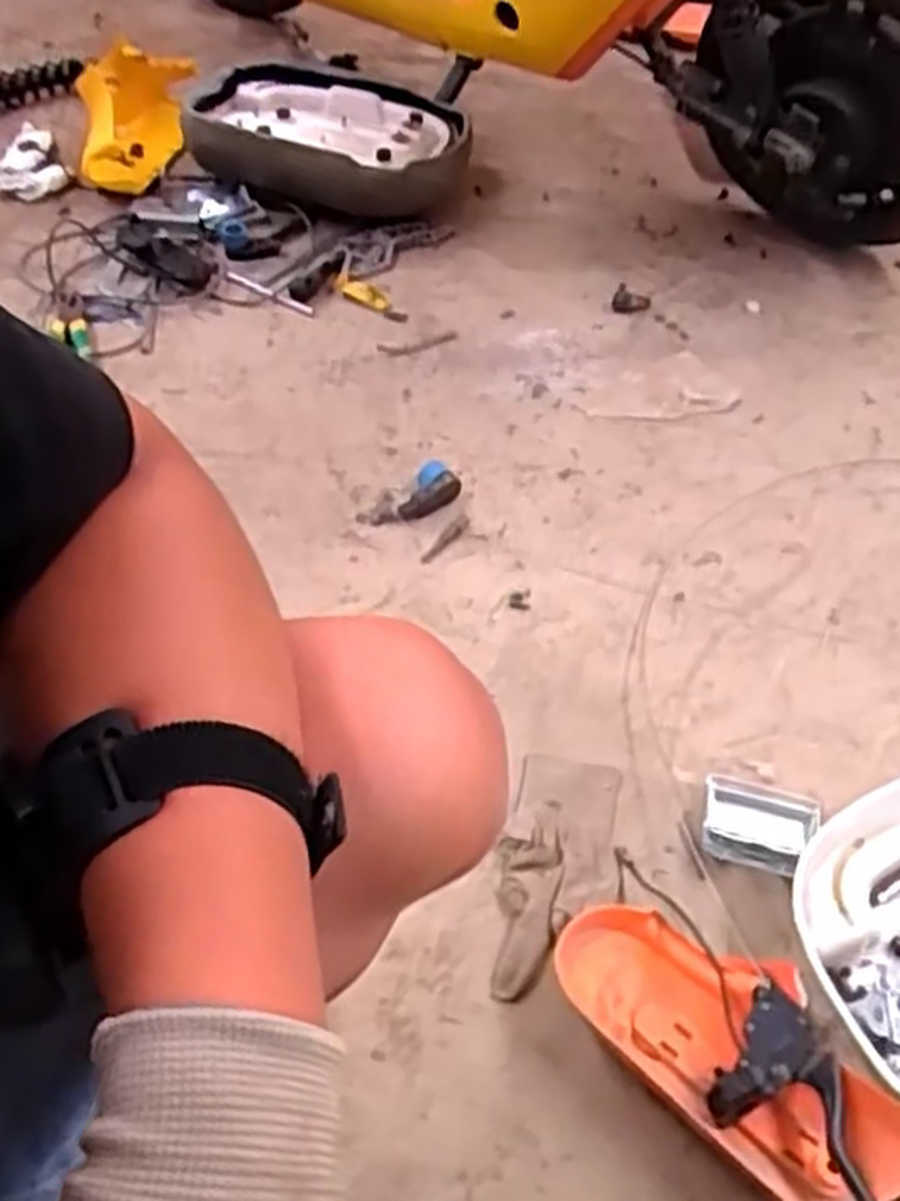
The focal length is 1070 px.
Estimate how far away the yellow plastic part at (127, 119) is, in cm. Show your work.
Edges: (131, 43), (131, 196)
True span ≈ 21.2 cm
Span in pixels = 196 - 43 = 153 px
Distance from the camera = focal length * true span / span in pixels = 1070 * 21.2 / 153 = 148.3 cm
